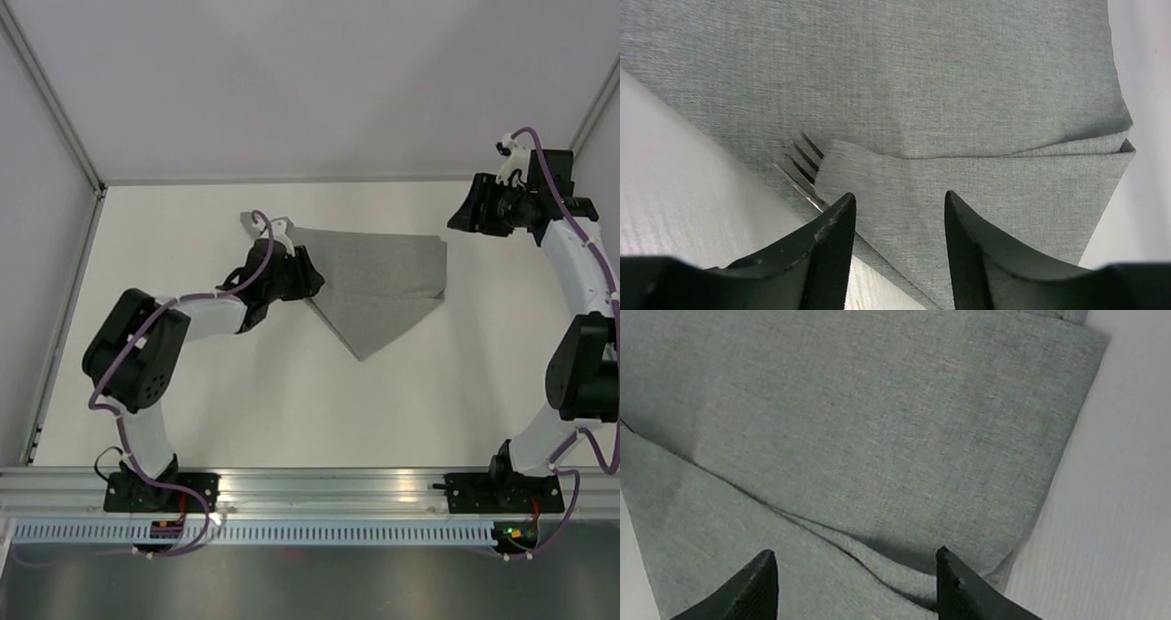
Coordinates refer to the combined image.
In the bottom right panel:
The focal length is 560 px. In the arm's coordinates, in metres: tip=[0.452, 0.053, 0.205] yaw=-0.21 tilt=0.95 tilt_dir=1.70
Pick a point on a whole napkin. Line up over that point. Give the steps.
Whole napkin: at (837, 392)
Where the gripper would land: (996, 519)
Error right in the picture ~ -0.102 m
Error up in the picture ~ 0.081 m
Picture right, in the arm's axes = (cos(yaw), sin(yaw)) = (cos(-0.21), sin(-0.21)) = (0.978, -0.208)
Picture up, in the arm's axes = (-sin(yaw), cos(yaw)) = (0.208, 0.978)
Move = error right * picture right + error up * picture up = -0.102 * (0.978, -0.208) + 0.081 * (0.208, 0.978) = (-0.083, 0.100) m
Target = tip + move = (0.452, 0.053) + (-0.083, 0.100) = (0.369, 0.153) m
Length of the move = sqrt((-0.083)**2 + 0.100**2) = 0.130 m
Lined up before moving (within 0.02 m)? 0.130 >= 0.02, so no
